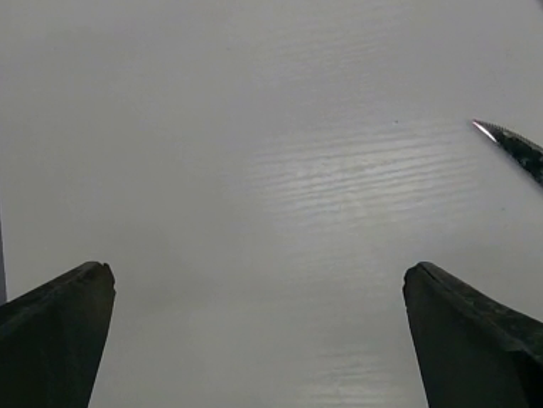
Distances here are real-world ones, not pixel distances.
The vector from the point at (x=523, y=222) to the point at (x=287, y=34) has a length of 0.15m.
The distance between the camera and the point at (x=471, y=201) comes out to 0.26m.
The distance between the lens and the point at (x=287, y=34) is 0.29m.
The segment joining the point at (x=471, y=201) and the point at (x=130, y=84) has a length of 0.20m.
